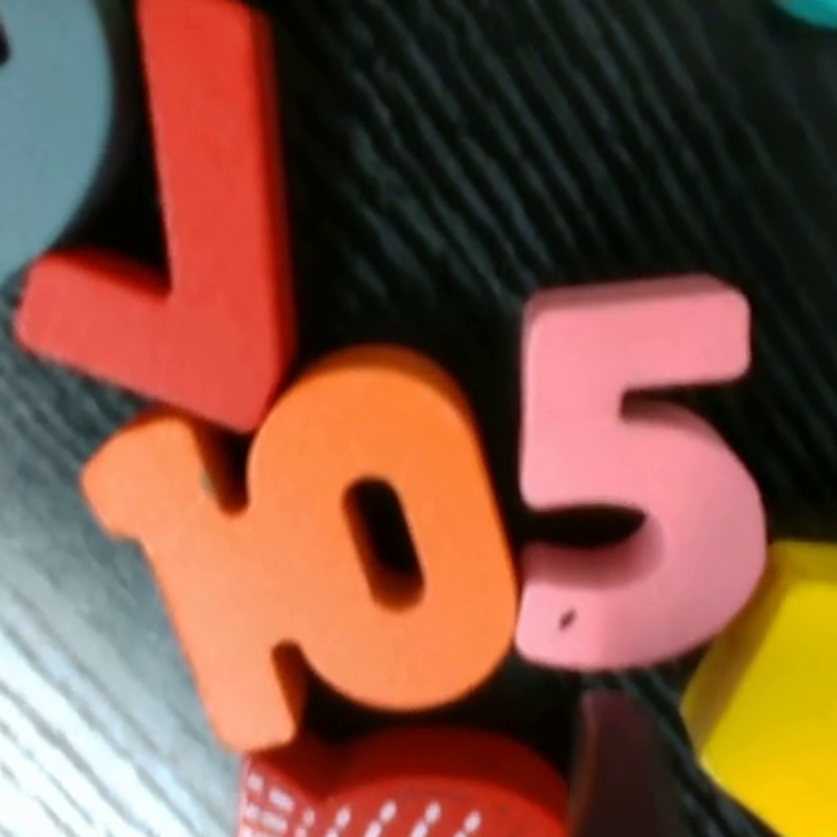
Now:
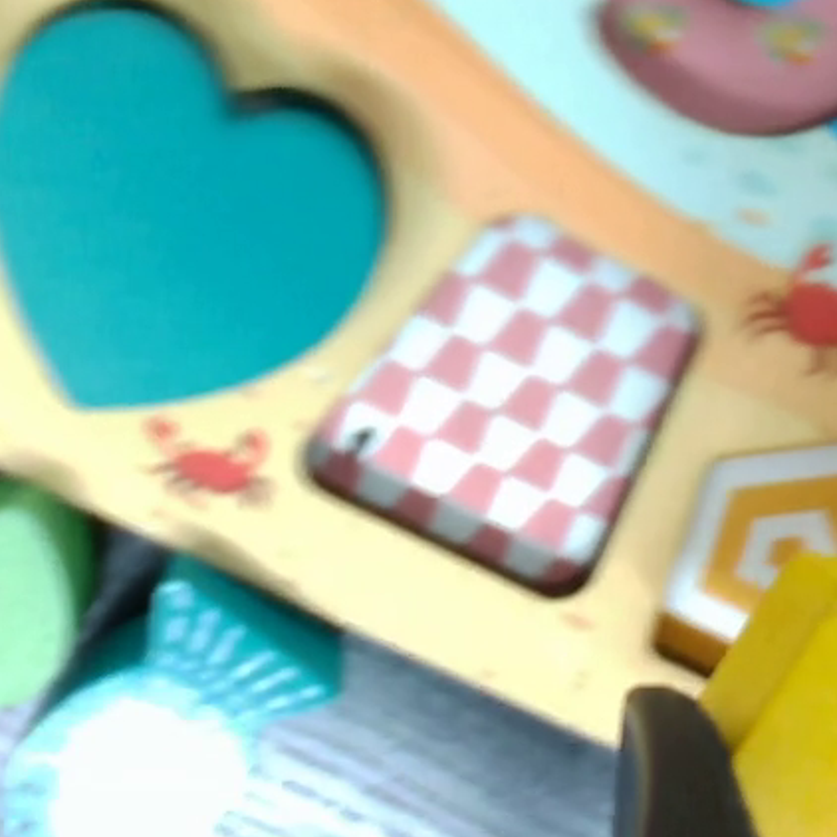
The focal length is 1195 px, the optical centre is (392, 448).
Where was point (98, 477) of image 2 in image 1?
out of view
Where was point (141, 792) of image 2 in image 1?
out of view
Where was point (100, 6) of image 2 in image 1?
out of view
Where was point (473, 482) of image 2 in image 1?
out of view
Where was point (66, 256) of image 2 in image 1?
out of view
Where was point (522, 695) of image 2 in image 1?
out of view
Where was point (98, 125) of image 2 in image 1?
out of view
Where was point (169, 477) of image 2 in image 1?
out of view
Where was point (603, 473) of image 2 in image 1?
out of view
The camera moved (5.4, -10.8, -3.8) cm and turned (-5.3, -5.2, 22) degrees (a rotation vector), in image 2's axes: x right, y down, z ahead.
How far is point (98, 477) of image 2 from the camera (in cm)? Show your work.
Same point in image 1: out of view, so can't triangulate
Depth ≈ 12.4 cm
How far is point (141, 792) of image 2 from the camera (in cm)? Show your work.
Same point in image 1: out of view, so can't triangulate
Depth ≈ 13.2 cm
